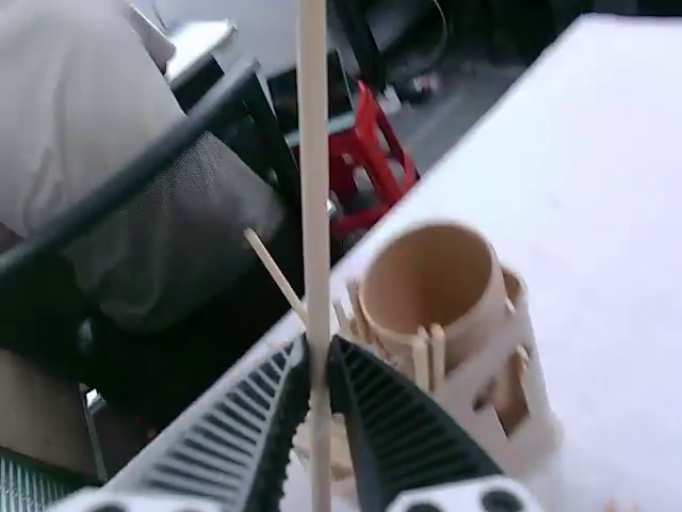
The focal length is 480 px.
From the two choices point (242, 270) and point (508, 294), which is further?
point (242, 270)

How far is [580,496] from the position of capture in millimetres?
318

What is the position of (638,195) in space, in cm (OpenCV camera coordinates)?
(27.9, -5.8, 45.4)

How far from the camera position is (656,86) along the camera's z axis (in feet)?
1.769

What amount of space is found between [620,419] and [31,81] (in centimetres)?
79.3

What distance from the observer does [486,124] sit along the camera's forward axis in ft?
2.080

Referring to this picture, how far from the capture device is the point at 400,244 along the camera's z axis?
285 mm

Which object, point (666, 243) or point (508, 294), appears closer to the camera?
point (508, 294)

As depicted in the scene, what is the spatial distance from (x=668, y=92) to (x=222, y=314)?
68.5cm

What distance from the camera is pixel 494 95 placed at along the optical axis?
1947 millimetres

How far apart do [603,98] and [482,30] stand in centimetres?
175.7

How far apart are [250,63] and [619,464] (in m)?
0.531

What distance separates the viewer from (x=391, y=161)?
173.4 cm

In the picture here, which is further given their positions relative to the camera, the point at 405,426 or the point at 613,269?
the point at 613,269

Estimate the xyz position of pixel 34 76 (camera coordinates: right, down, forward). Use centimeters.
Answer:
(-42.6, -25.2, 66.8)

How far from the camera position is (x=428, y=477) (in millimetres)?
84

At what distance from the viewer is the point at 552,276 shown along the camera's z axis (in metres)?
0.438

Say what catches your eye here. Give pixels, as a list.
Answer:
- chopstick [313,161]
